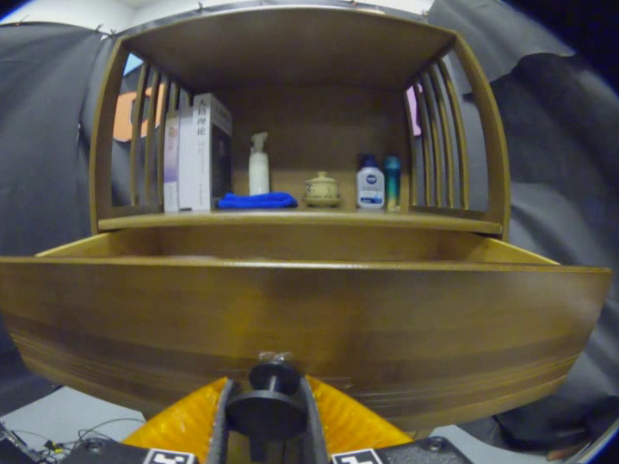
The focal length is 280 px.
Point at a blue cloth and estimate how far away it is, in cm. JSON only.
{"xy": [269, 201], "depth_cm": 48.7}
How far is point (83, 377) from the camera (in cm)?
14.9
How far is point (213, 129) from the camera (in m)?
0.460
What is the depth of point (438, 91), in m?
0.320
